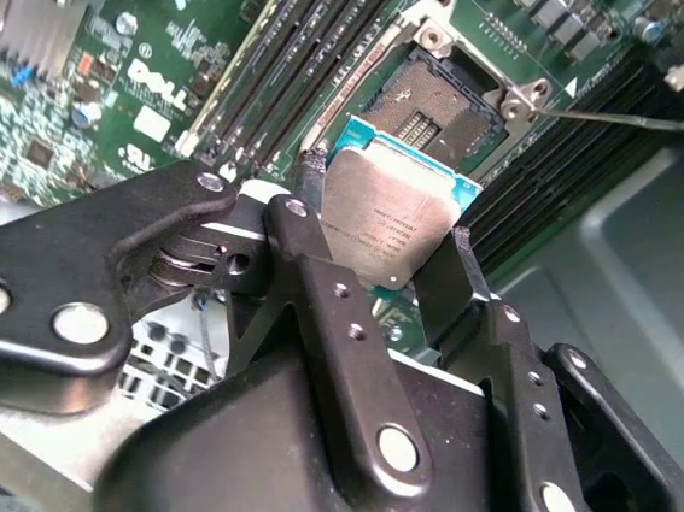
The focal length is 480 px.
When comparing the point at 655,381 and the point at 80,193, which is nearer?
the point at 655,381

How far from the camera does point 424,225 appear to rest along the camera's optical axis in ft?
0.480

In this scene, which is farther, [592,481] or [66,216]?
[592,481]

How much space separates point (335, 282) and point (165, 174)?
0.141 feet

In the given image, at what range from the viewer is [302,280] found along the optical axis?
84mm

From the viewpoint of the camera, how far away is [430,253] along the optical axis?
15.3cm

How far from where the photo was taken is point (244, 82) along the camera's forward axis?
194mm

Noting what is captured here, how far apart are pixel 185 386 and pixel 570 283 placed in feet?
0.752

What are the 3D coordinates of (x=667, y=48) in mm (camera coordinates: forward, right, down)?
(171, 120, -76)

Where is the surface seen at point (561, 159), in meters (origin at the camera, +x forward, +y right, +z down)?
(0.213, 0.099, -0.044)

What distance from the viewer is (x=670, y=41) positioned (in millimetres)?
180

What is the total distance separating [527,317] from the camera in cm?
23.0

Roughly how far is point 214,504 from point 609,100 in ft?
0.697

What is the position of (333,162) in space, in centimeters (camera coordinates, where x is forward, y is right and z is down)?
(13.5, -0.2, -2.7)

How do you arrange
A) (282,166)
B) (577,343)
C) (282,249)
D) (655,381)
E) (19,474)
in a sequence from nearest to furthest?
(19,474), (282,249), (655,381), (577,343), (282,166)

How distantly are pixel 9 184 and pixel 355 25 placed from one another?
0.182 metres

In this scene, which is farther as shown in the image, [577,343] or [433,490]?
[577,343]

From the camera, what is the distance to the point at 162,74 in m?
0.197

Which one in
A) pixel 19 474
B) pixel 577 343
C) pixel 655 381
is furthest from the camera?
pixel 577 343

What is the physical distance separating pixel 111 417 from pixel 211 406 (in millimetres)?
13

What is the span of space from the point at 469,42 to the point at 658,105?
0.282ft

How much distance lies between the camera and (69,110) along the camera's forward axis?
20.7 cm

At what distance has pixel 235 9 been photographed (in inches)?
7.16
